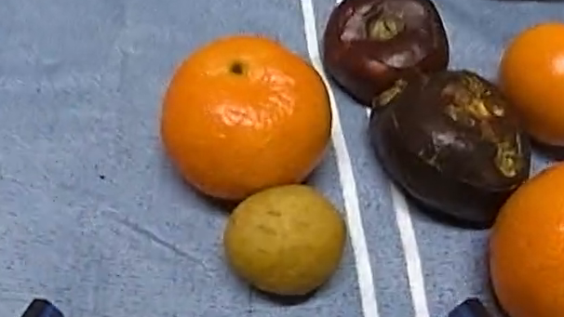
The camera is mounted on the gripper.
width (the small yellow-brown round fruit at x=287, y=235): 2.7 centimeters.
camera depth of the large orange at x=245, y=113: 13.6 centimeters.
